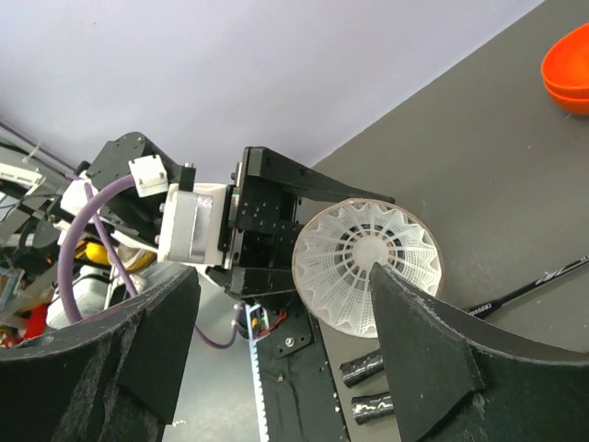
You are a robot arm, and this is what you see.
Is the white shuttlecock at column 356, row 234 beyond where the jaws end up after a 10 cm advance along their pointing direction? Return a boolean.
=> false
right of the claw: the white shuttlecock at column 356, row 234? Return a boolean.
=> true
